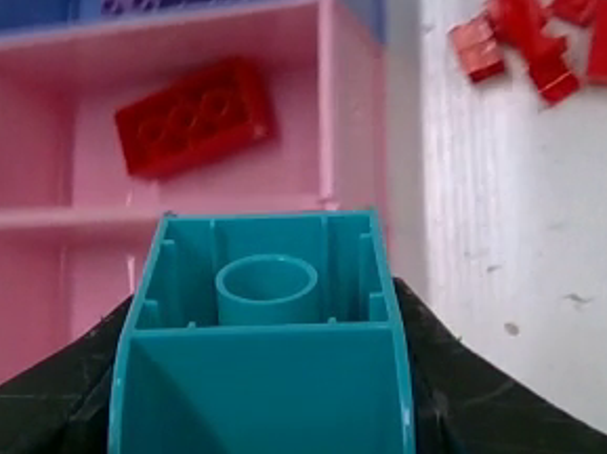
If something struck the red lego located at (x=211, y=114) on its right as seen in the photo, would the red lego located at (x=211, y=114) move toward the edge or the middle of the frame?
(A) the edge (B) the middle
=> (A) the edge
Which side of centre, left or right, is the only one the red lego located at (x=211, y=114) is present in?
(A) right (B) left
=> (B) left
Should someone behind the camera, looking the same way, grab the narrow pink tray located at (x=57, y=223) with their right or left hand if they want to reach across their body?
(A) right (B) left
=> (A) right
